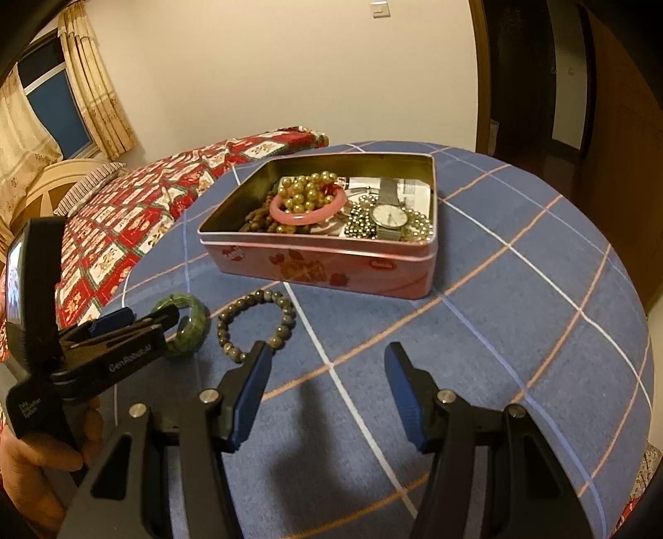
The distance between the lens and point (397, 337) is 6.1 inches.
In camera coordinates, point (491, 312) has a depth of 5.8 inches.
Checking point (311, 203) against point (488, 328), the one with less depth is point (488, 328).
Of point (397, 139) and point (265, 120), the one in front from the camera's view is point (397, 139).
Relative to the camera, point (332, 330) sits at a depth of 6.6 inches.
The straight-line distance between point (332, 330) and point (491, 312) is 4.5 inches.
